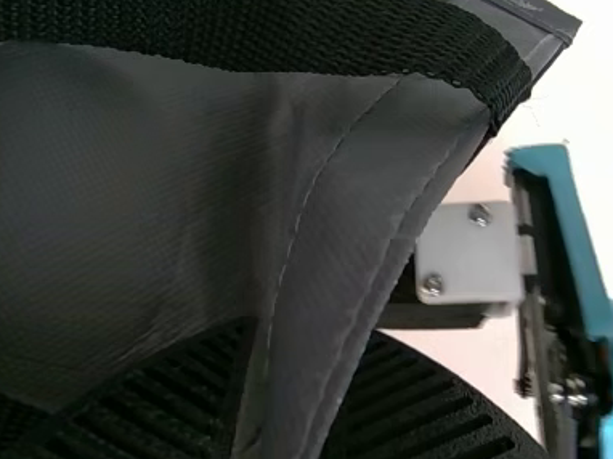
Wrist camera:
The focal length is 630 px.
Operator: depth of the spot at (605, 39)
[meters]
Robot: 0.495 meters
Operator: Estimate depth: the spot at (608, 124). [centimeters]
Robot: 47.8 centimeters
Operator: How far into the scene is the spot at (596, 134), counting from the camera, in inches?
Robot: 18.4 inches
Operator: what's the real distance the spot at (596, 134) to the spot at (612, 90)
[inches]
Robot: 1.8 inches
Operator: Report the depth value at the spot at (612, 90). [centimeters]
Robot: 48.7 centimeters
